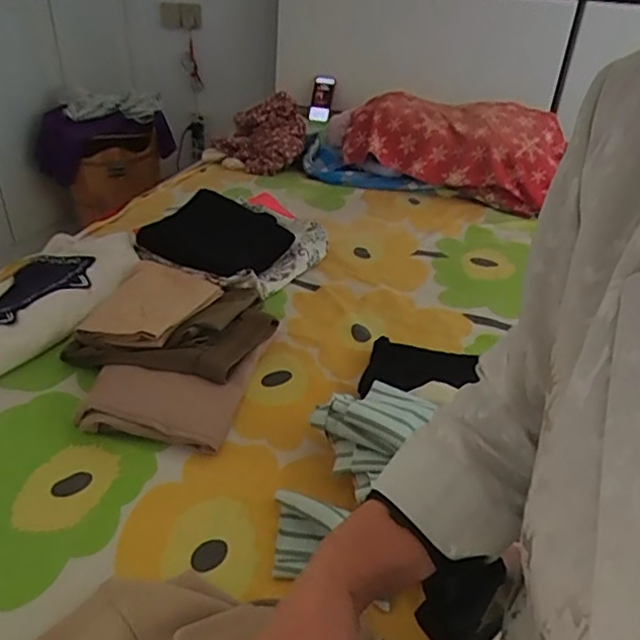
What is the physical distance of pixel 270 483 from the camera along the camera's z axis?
2.332 ft

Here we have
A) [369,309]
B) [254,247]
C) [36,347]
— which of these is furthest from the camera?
[254,247]

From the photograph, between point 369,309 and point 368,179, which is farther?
point 368,179

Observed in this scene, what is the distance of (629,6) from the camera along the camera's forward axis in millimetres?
1690

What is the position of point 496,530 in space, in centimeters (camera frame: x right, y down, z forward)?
(11.6, 13.9, 37.7)

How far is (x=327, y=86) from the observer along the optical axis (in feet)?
6.598

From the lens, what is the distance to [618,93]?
25.4cm

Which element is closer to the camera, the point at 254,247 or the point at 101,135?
the point at 254,247

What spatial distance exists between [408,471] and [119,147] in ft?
6.419

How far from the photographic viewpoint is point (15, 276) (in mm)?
1074

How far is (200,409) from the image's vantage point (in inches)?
30.55

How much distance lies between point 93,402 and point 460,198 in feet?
3.755

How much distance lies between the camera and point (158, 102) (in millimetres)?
2100

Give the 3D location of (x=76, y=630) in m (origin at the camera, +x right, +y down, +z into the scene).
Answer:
(-0.223, 0.284, 0.524)

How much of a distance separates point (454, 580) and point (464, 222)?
46.89 inches

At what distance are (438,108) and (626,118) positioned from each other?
140.9cm

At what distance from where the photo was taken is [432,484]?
371 millimetres

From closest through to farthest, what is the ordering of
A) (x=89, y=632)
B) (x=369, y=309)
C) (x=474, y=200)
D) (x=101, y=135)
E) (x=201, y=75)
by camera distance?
(x=89, y=632), (x=369, y=309), (x=474, y=200), (x=101, y=135), (x=201, y=75)

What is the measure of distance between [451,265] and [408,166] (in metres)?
0.436

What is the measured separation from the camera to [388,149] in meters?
1.544

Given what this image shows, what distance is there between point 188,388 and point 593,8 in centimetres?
167.9

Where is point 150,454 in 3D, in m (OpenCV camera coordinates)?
(-0.217, 0.173, 0.733)

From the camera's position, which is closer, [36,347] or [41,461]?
[41,461]
